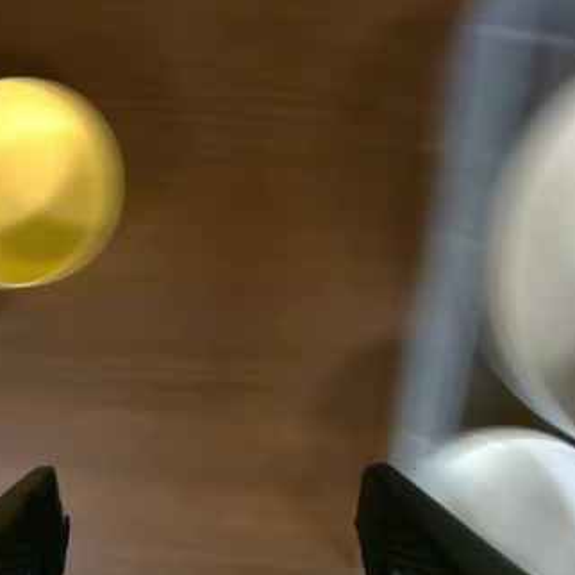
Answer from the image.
Q1. Does the TCP fall short of the yellow bowl at (15,172) after 20in along its heading? Yes or no?
A1. no

Q2. Tell me the sideways distance I'd have to cover to line up with the yellow bowl at (15,172). (Unit: inches) Roughly is fine.
A2. left: 5

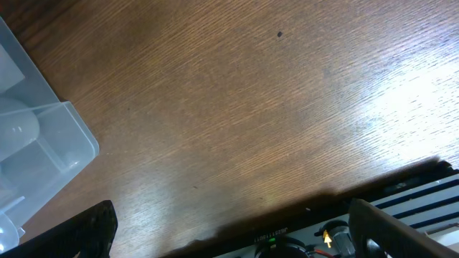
Q3. Does the TCP fall short of the container at (48,142) after 10in along its heading? Yes or no?
A3. no

Q4. Tell me the sideways distance I'd have to cover to line up with the container at (48,142). (Unit: inches) Roughly is fine.
A4. left: 9

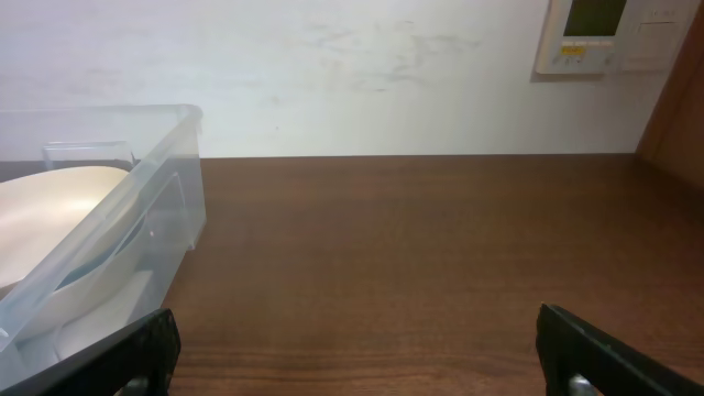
Q5. Does the TCP fall short of the container at (94,284) after 8in along its heading? Yes or no?
A5. no

Q6. Tell me the sideways distance I'd have to cover to line up with the container at (94,284). (Unit: inches) Roughly is fine.
A6. left: 6

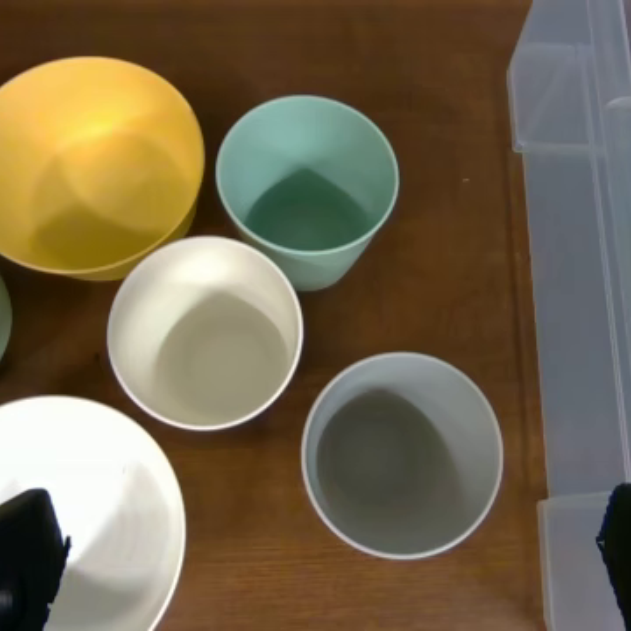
Q7. Does the TCP fall short of the white cup at (205,312) after 11in along its heading? Yes or no?
A7. no

Q8. Tell me the sideways distance I'd have to cover to line up with the white cup at (205,312). (Unit: inches) Roughly is fine.
A8. left: 3

